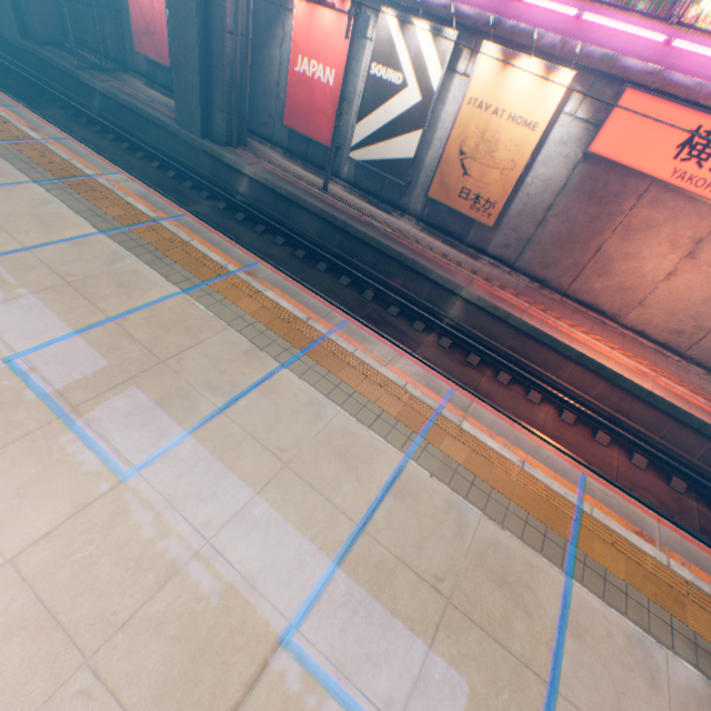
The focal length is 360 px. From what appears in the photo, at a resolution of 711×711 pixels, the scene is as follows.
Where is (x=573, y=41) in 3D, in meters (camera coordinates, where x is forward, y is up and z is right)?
(9.46, 8.35, 5.81)

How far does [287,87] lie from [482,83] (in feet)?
25.5

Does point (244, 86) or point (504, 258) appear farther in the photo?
point (244, 86)

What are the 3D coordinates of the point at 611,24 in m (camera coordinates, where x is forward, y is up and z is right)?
(9.16, 8.51, 6.60)

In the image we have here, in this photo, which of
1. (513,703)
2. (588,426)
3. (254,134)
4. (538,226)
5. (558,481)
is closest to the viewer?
(513,703)

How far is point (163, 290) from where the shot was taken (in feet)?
25.9

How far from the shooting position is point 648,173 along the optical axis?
9898 mm

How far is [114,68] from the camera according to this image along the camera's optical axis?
18.6 m

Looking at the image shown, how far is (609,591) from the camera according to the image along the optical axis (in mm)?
5609

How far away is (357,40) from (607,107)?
850cm

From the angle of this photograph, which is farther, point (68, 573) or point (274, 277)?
point (274, 277)

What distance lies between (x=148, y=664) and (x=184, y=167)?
17609 mm

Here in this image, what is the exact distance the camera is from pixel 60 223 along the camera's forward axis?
8633mm

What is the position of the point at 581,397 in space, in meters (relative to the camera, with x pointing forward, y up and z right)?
(10.76, -1.26, 6.84)

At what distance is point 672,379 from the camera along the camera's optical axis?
424 inches

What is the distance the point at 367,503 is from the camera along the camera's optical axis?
560cm

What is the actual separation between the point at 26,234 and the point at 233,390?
6.41 meters

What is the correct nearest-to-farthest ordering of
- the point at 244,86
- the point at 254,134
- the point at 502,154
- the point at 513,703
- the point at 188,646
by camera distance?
the point at 188,646, the point at 513,703, the point at 502,154, the point at 244,86, the point at 254,134

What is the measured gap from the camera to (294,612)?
438cm

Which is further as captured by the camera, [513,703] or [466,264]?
[466,264]

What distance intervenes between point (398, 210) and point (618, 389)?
1006 cm

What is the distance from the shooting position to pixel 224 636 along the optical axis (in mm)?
4070

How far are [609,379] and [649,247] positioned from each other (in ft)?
13.8
